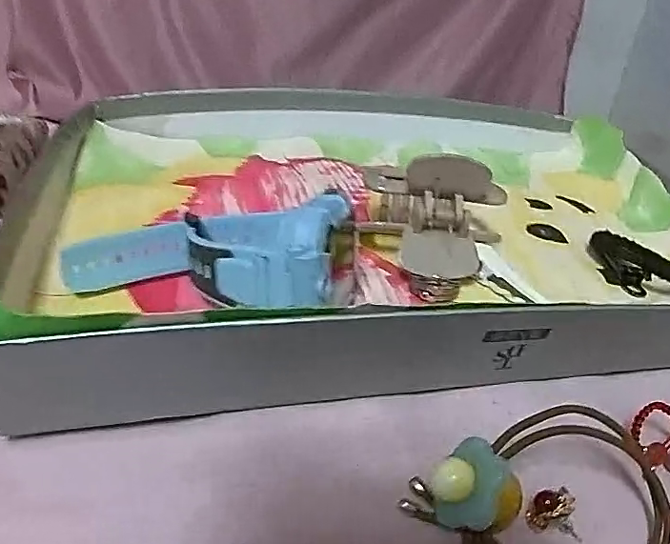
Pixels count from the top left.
How far off is the blue watch located at 212,266 from whoever took this picture? (in cm)
=> roughly 19.0 cm
Tell me how far into the scene the surface at 283,173 sits, measured from the camera. (in cm)
=> roughly 32.4 cm
i need the depth for the grey shallow box located at 402,366
(in cm)
=> roughly 17.4 cm
Out of the black hair clip located at 636,266 and the bead charm located at 488,494, which one is the farther away?
=> the black hair clip
How distant is the metal clip located at 436,223 from the small red earring located at 550,509? (in cm)
=> roughly 12.6 cm
